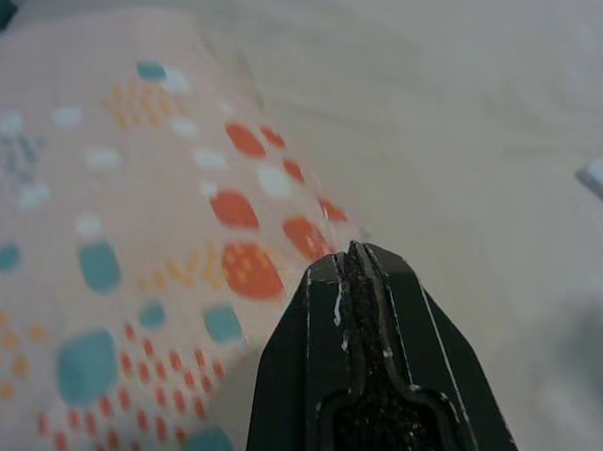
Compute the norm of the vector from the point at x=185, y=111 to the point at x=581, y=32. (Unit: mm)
Approximately 519 mm.
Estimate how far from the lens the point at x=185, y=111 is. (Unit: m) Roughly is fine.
0.29 m, roughly.
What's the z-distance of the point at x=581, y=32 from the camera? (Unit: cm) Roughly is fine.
The point at x=581, y=32 sits about 51 cm away.
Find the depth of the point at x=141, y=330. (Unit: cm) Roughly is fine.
19 cm, roughly.
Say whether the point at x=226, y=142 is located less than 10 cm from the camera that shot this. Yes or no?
No
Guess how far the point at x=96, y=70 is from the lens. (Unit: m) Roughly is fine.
0.31 m from the camera.
